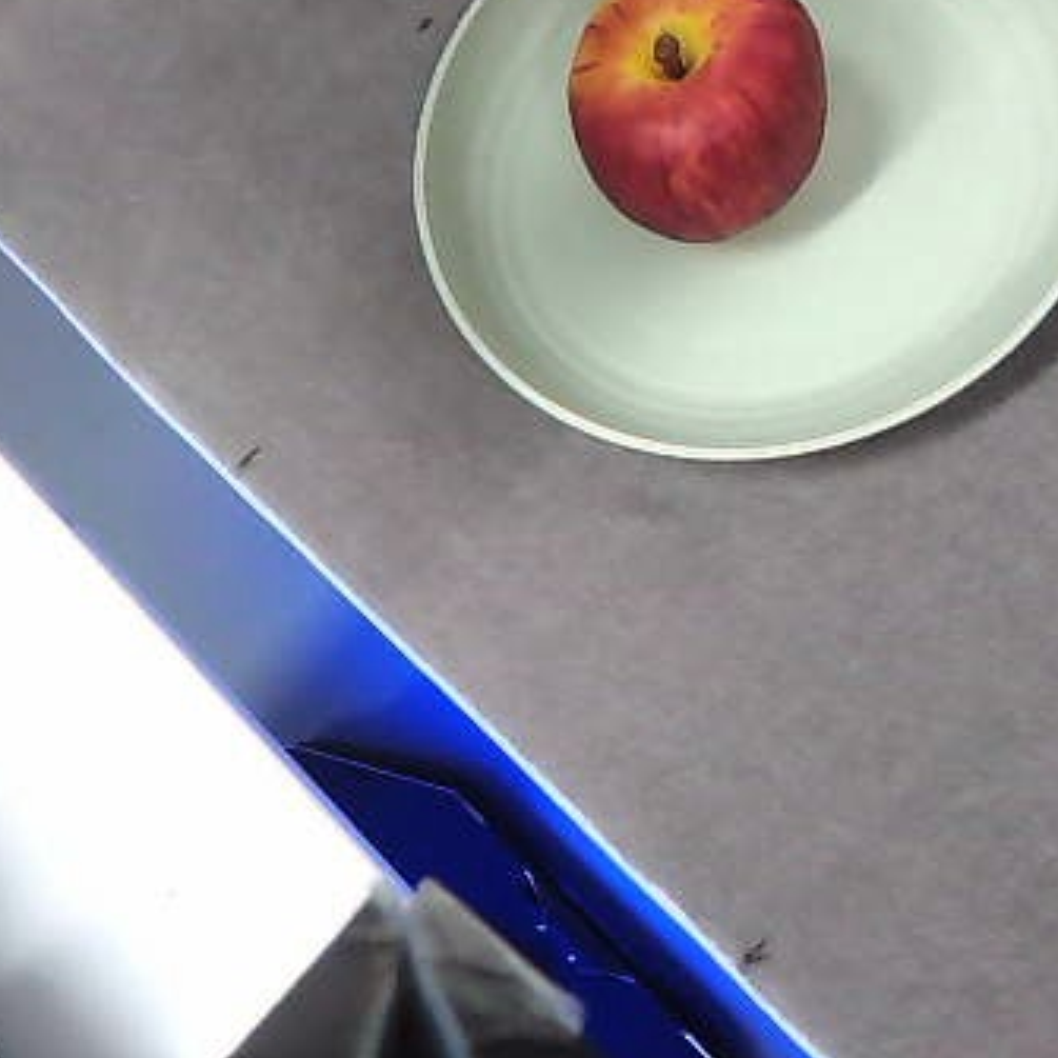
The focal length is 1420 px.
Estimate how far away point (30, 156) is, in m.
0.508
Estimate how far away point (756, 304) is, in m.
0.427
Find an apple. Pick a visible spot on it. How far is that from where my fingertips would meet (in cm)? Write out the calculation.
Where the fingertips would meet: at (406, 930), depth ≈ 13.4 cm
Apple: at (702, 58), depth ≈ 36.8 cm
Forward = object depth - fingertip depth = 36.8 - 13.4 = 23.4 cm
Right of the fingertips ≈ 7.6 cm
Down from the fingertips ≈ -18.0 cm
Total distance = √(forward² + right² + down²) = √(23.4² + 7.6² + (-18.0)²) = 30.5 cm
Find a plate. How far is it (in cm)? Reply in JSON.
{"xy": [945, 216], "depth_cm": 41.5}
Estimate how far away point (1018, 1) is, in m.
0.413
